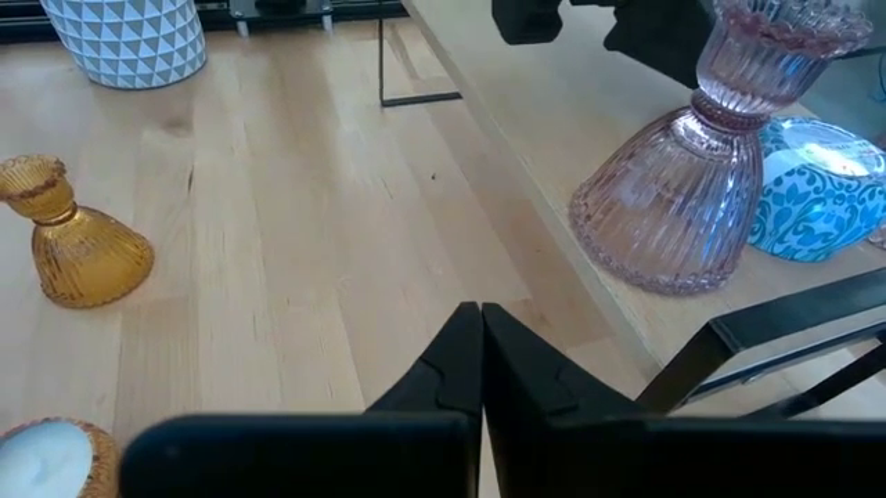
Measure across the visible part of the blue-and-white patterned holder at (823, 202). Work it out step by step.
Physical span ≈ 5.9 cm
Opposite edges: (813, 260), (829, 125)
Span in the image = √((829 - 813)² + (260 - 125)²) = 136 px
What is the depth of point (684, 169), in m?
0.17
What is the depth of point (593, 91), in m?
0.26
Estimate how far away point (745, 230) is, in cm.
17.5
